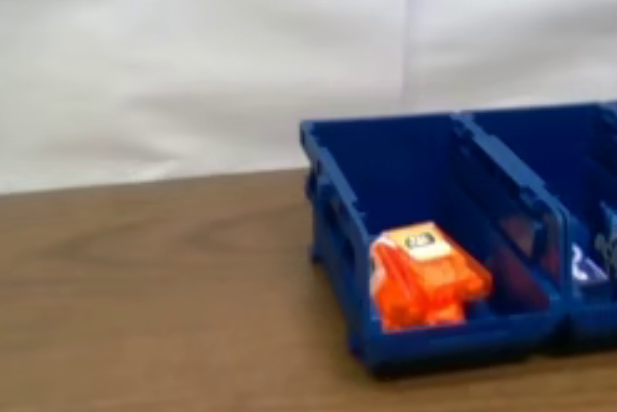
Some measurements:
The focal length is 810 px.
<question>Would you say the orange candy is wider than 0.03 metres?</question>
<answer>yes</answer>
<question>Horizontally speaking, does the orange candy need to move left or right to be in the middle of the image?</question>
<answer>left</answer>
